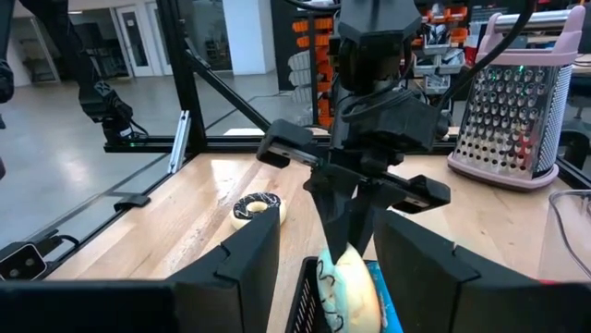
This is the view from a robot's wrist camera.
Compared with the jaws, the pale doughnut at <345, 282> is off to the right.
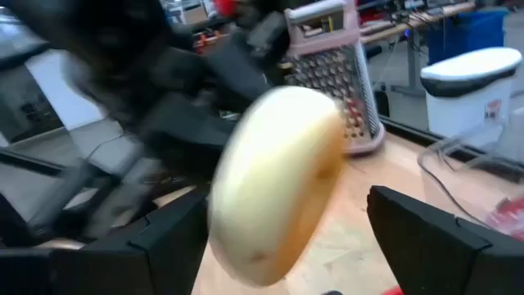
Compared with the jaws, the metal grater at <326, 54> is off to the right.
